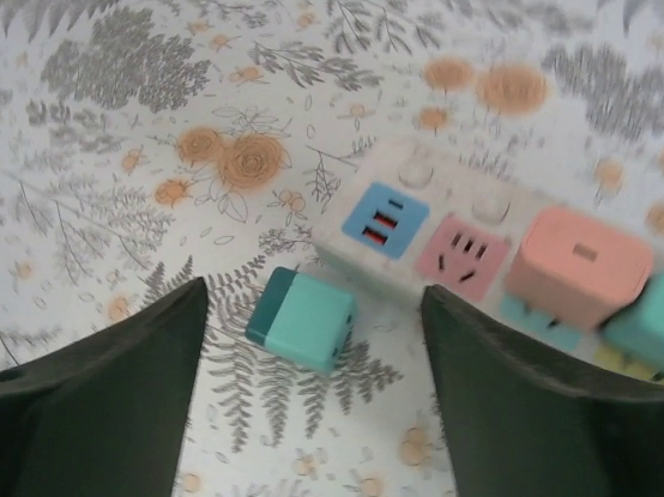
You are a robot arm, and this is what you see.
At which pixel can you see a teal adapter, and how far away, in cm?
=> [658, 320], 15 centimetres
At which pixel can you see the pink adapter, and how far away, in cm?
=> [580, 266], 17 centimetres
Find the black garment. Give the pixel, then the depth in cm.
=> There isn't a black garment in this view.
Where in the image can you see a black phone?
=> I don't see any black phone in this image.
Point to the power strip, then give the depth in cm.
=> [355, 236], 24 centimetres
